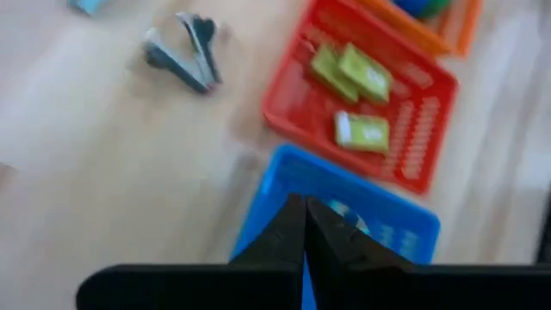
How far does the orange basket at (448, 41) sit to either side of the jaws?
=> Right 17.4 centimeters
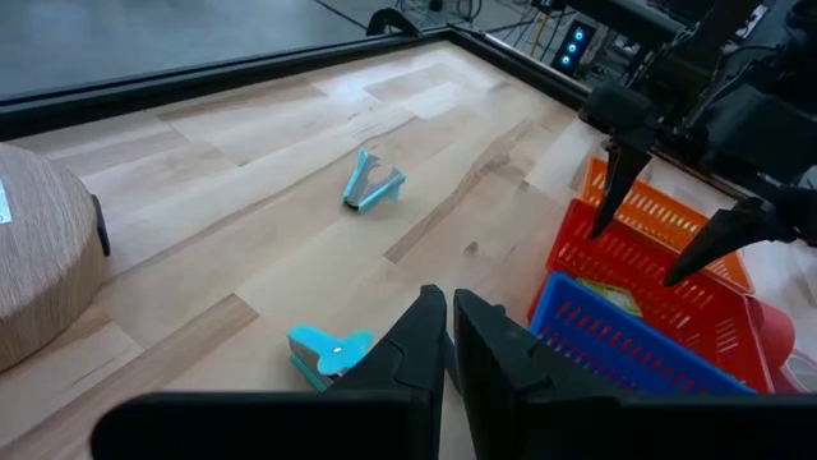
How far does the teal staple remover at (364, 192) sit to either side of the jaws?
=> Left 5.2 centimeters
